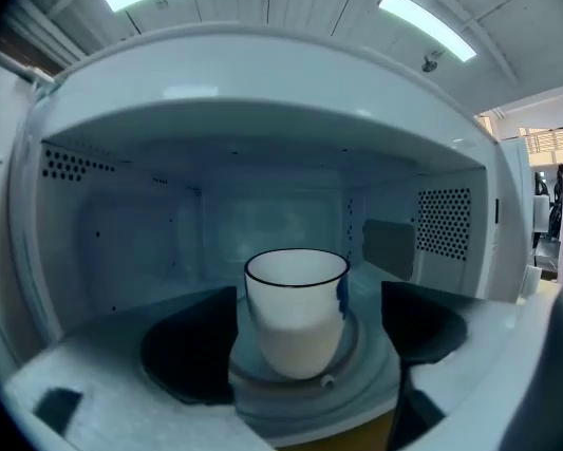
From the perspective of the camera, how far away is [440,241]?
10.8cm

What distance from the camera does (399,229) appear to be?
0.166 meters

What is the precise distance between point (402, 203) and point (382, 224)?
48mm

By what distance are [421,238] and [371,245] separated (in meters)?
0.097

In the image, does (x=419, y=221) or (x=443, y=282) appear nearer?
(x=443, y=282)

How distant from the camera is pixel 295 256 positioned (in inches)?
5.40

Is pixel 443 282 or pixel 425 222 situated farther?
pixel 425 222

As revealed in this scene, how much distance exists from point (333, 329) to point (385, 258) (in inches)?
6.11

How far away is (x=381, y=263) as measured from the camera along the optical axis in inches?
7.99

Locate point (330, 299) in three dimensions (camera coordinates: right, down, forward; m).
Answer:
(0.027, 0.044, 0.086)

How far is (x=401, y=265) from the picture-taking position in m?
0.164

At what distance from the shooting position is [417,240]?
0.138 metres

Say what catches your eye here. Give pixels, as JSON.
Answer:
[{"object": "turntable", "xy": [315, 386]}, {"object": "white cup", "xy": [295, 306]}]

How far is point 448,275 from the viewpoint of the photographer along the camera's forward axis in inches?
3.91

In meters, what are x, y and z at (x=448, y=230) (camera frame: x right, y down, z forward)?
(0.150, 0.008, 0.099)

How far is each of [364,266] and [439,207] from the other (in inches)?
6.44

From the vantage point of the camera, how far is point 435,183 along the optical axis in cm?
10.9
